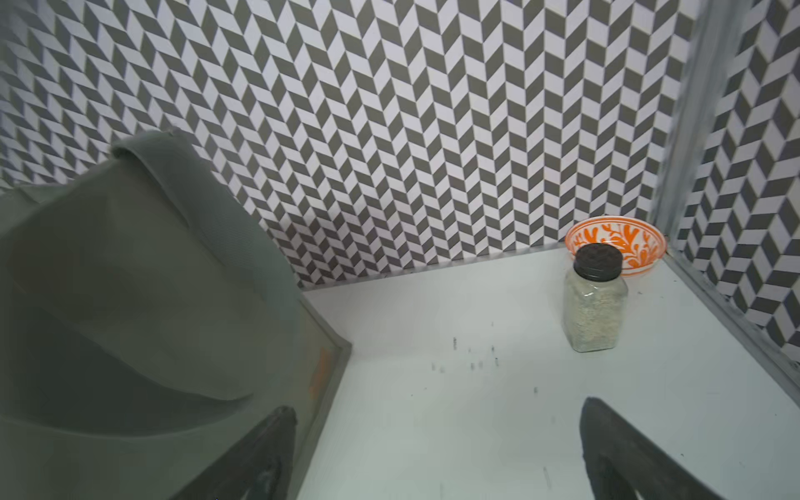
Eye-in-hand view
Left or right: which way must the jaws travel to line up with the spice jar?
right
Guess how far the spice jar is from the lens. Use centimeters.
28.0
